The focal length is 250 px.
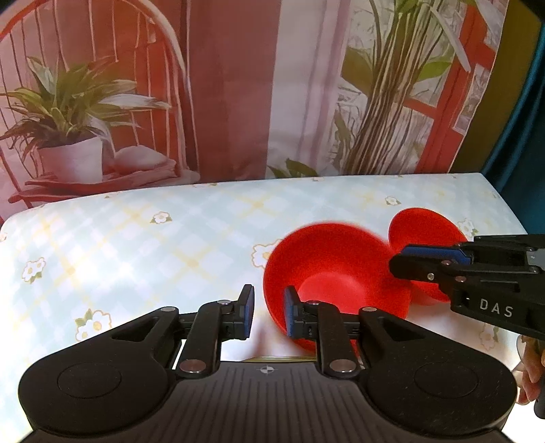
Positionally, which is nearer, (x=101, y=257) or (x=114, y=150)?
(x=101, y=257)

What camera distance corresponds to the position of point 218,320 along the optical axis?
0.284 ft

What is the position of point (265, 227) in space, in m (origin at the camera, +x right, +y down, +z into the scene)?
(-0.002, -0.001, 0.285)

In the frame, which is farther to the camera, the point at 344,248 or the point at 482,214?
the point at 482,214

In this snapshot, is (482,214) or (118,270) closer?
(118,270)

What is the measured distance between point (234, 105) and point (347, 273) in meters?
0.256

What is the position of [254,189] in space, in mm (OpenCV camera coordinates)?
(-17, -51, 333)

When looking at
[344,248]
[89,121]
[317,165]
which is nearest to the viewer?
[344,248]

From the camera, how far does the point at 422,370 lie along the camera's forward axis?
50mm

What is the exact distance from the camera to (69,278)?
21.7cm

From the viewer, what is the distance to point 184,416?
4.1 cm

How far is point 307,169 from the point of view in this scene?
0.417 metres

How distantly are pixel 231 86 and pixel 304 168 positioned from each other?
7.24 inches

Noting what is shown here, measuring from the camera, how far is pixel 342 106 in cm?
32.7

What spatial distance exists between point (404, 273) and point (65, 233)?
0.382 m

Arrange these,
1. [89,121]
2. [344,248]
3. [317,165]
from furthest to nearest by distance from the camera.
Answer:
[317,165] → [89,121] → [344,248]

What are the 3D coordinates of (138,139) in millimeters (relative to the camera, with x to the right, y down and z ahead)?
(-190, -131, 325)

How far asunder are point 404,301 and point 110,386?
0.653 ft

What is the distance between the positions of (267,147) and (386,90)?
0.672ft

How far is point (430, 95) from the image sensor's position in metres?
0.303

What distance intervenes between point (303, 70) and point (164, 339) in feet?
1.084

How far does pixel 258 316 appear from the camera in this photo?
21.3cm

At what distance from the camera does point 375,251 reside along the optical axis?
204mm
